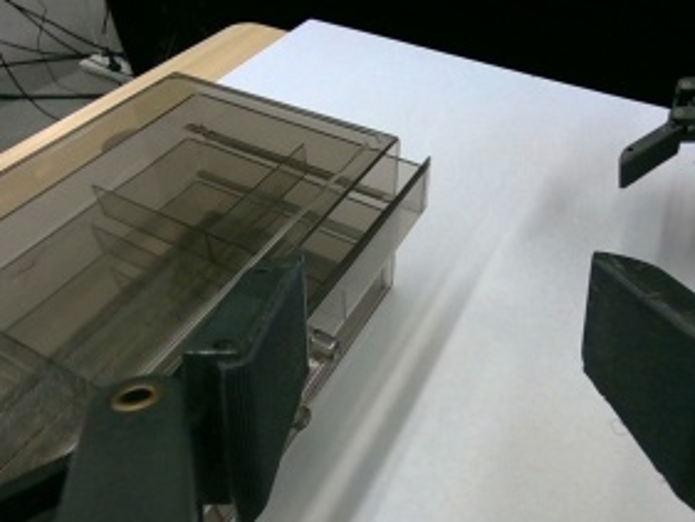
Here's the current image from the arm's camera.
1. How far is the spot at <13, 134> from where the picture was taken in cm?
159.0
2. closest to cam between the spot at <686, 263> and the spot at <493, 191>?
spot at <686, 263>
3. What distance is the spot at <100, 119> from the camera at in cm?
26.3
4. The spot at <60, 55> or the spot at <60, 280>, farther from camera?
spot at <60, 55>
5. Please compute the straight-line distance between the spot at <686, 263> and the spot at <493, 191>. Use cm.
13.6
6. how far is the spot at <13, 134> from the spot at <100, 119> in real life
Use cm.
158.1
7. Along the viewing direction, how far away is the spot at <332, 397> in cm?
27.2
